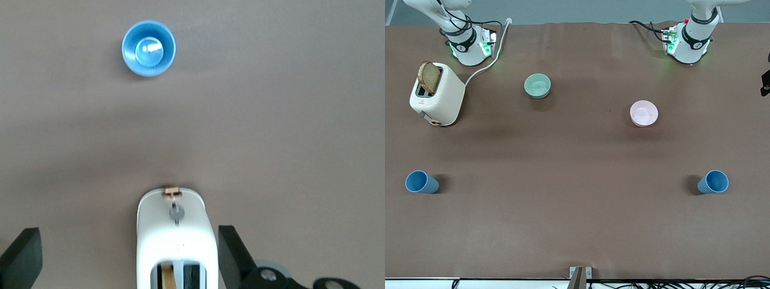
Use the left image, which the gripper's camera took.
> How big is the sideways gap from the hand to the toaster at (x=176, y=245), and which way (centimeters)? No need to be exact. Return JSON. Use signs: + is left.
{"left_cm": -6}
> What's the camera's distance to the toaster at (x=176, y=245) (centimeters)? No need to be exact. Return JSON.
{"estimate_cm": 48}
> Up or down, going by the wrist camera, to point the end effector at the toaster at (x=176, y=245)? Return JSON.
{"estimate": "down"}
